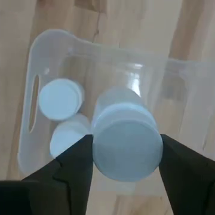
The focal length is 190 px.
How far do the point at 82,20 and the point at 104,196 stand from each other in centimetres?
23.6

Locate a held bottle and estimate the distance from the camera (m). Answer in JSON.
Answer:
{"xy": [125, 143], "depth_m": 0.093}

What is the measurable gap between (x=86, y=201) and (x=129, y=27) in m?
0.216

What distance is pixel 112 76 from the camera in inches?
9.91

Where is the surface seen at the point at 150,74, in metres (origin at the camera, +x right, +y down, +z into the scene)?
(0.057, -0.043, 0.256)

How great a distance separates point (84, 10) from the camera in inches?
9.35

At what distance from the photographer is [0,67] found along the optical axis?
0.237 meters

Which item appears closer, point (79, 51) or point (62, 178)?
point (62, 178)

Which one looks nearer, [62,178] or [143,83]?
[62,178]

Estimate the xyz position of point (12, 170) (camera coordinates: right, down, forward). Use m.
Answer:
(-0.126, 0.084, 0.256)

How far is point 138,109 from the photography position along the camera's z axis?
10.2cm

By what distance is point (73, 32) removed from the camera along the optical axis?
9.44 inches

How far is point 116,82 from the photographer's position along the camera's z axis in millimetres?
253

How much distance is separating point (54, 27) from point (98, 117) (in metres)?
0.177

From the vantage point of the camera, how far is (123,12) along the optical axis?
0.242 m

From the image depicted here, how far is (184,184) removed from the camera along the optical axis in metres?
0.074

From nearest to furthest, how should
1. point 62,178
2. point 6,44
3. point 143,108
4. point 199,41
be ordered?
point 62,178, point 143,108, point 6,44, point 199,41

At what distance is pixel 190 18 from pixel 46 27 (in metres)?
0.182
